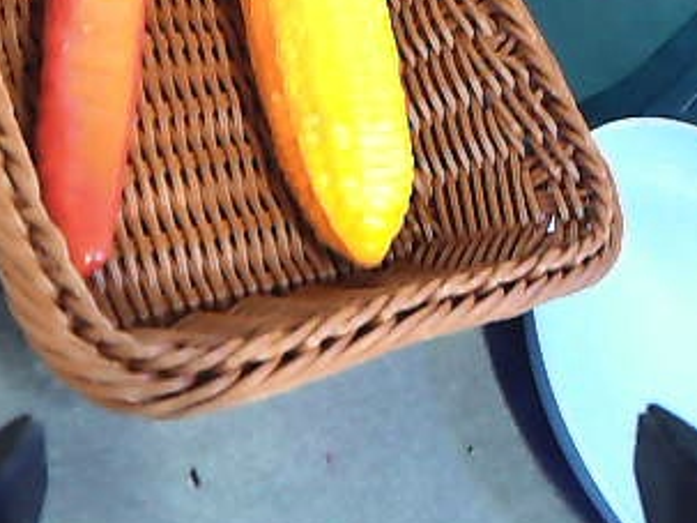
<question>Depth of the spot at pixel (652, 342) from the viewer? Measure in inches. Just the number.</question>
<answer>16.1</answer>
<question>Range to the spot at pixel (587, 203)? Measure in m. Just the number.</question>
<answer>0.333</answer>
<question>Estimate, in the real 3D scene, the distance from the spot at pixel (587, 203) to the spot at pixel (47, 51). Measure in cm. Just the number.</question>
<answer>17.1</answer>
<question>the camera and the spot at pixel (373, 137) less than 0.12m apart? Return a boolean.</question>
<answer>false</answer>
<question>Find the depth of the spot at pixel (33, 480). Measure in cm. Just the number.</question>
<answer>12.1</answer>
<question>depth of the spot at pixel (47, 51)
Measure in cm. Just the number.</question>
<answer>28.5</answer>
